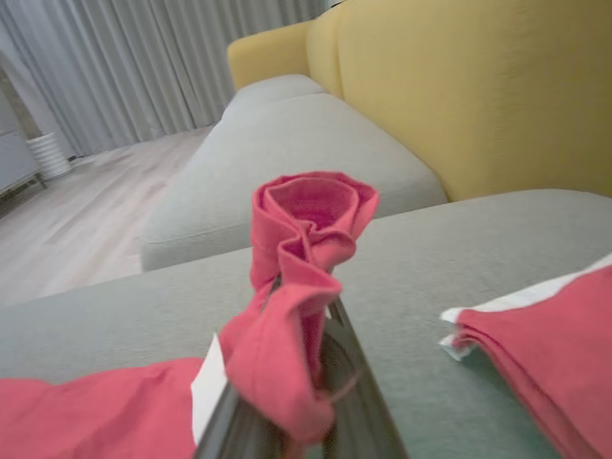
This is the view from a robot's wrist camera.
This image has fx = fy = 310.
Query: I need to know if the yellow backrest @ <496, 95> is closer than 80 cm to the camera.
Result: yes
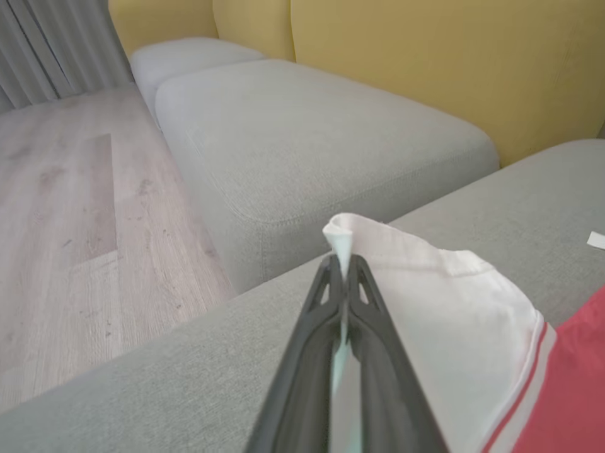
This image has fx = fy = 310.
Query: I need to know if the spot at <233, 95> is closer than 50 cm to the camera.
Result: no
